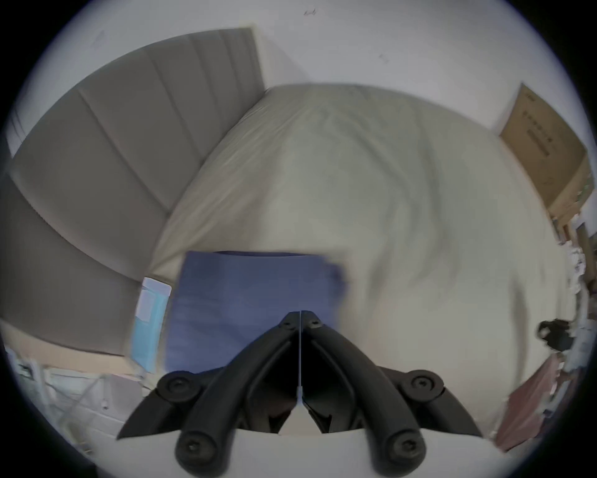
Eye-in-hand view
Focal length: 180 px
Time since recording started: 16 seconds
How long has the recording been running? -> The recording has been running for 16 seconds.
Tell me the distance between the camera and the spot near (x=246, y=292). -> That's 199 millimetres.
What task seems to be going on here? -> Folding or handling a piece of cloth.
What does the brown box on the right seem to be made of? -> It seems to be made of cardboard.
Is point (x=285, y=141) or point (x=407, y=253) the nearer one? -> I'd say point (x=407, y=253).
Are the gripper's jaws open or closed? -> The gripper's jaws look closed, with their tips together.
